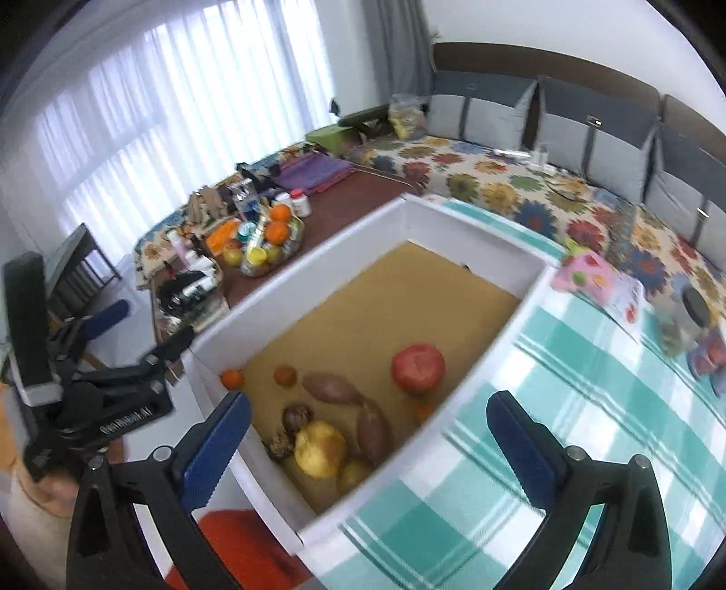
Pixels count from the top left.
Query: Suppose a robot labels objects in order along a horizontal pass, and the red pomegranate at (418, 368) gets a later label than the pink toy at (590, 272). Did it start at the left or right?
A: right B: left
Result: A
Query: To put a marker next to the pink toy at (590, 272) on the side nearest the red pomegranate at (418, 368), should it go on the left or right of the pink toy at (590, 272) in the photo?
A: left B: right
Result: A
